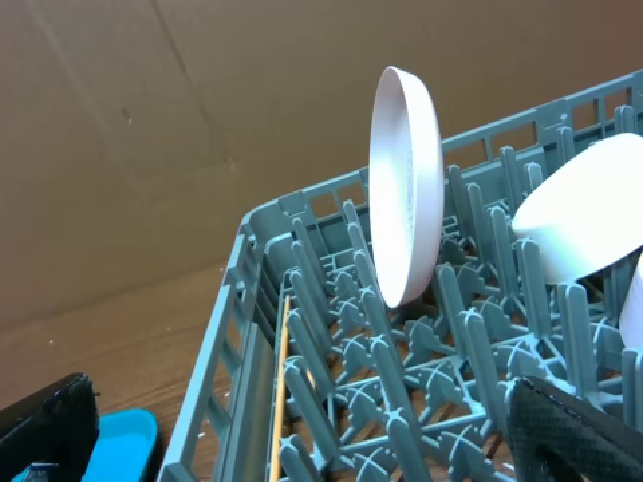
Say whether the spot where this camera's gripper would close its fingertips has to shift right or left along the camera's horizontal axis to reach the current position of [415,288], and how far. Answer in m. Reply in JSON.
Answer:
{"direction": "right", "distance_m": 0.066}

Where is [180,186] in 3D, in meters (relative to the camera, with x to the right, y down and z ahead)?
(-0.200, -0.077, 0.605)

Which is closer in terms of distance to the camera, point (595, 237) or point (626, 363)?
point (626, 363)

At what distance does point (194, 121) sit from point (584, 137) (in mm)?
452

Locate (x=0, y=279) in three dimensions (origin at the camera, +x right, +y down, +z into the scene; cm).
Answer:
(-52.5, 6.2, 68.0)

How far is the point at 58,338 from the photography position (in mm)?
620

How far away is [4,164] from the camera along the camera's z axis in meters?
0.591

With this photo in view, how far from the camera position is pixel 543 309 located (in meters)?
0.299

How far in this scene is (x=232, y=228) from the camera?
24.94 inches

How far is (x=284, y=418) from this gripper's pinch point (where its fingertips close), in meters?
0.248

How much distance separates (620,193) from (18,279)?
0.795 m

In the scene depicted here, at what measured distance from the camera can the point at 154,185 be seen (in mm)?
604

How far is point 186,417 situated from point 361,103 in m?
0.438

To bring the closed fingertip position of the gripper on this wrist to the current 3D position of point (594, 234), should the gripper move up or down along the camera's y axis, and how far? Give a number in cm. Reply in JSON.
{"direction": "up", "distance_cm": 3.8}

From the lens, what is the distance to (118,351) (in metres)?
0.525

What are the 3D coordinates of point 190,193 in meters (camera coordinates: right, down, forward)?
(-0.186, -0.068, 0.609)

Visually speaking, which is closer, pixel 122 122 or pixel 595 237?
pixel 595 237

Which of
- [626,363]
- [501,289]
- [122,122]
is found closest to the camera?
[626,363]

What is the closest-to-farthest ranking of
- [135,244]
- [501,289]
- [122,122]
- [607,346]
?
[607,346], [501,289], [122,122], [135,244]

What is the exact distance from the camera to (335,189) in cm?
47.3

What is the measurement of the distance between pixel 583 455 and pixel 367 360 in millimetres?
274

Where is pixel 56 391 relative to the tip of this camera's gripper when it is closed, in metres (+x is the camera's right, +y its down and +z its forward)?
(-0.045, -0.006, -0.015)

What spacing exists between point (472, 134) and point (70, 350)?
574 mm

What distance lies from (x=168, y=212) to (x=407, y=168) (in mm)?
385

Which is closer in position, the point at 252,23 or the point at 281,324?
the point at 281,324

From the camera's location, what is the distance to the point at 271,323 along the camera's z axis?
422 millimetres

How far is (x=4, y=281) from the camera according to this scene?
2.241ft
